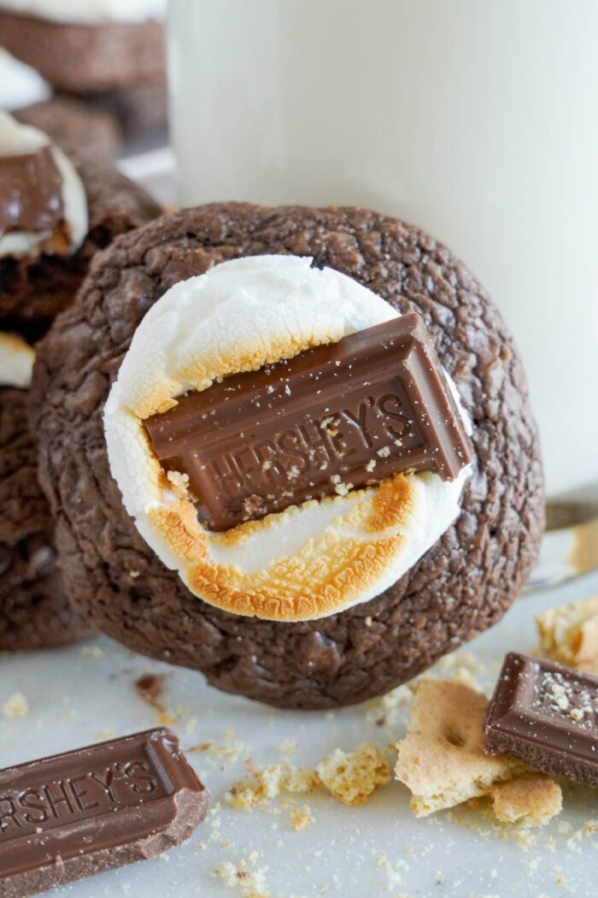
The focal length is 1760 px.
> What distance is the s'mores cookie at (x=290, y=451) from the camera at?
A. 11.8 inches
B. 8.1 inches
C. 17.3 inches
B.
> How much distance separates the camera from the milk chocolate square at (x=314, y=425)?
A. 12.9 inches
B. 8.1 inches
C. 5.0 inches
B.
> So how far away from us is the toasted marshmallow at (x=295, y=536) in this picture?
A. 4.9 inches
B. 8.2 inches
B.
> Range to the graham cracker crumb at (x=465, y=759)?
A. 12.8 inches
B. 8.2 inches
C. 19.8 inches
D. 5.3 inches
B.
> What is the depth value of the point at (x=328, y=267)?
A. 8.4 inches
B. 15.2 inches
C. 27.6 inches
A.
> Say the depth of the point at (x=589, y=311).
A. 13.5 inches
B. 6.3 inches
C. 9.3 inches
C.
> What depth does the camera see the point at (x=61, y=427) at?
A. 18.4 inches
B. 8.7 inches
B.
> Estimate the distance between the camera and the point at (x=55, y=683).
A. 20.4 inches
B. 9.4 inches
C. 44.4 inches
B.
